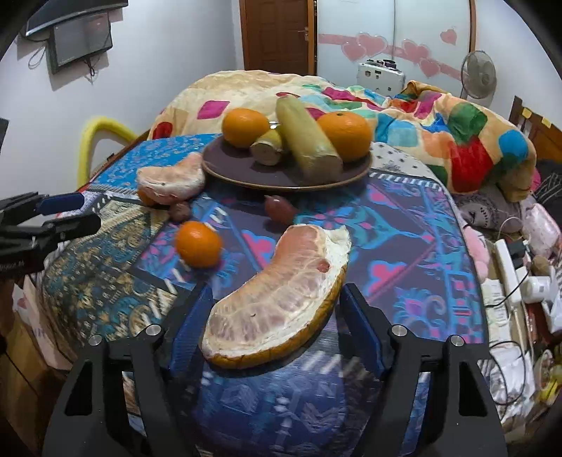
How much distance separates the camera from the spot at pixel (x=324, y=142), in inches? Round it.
7 in
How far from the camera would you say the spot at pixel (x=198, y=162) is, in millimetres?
218 mm
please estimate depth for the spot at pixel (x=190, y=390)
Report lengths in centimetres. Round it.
8 cm
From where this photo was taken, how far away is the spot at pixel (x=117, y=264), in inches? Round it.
6 in
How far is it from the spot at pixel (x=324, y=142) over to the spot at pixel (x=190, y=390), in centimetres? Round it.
20 cm
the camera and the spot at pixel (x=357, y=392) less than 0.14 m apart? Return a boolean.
true
